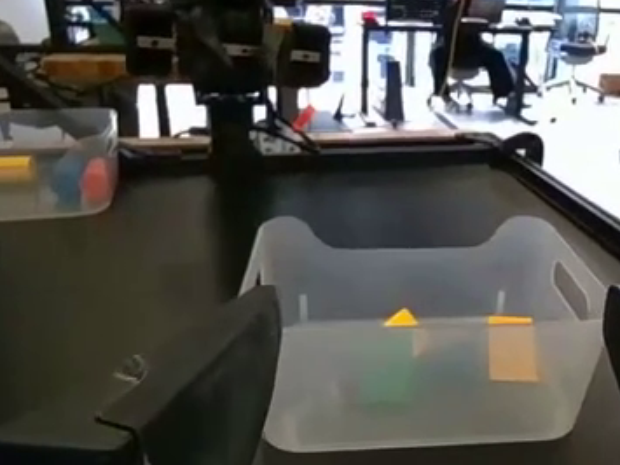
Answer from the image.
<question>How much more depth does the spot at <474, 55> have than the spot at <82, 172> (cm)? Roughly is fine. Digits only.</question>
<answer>310</answer>
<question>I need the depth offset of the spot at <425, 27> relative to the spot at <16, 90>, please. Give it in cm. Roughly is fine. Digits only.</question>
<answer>291</answer>
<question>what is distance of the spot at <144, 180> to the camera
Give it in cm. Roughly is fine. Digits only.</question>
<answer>72</answer>
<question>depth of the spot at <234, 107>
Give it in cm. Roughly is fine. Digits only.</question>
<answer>72</answer>
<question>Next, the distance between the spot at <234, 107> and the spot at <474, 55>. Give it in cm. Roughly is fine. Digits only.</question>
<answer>340</answer>
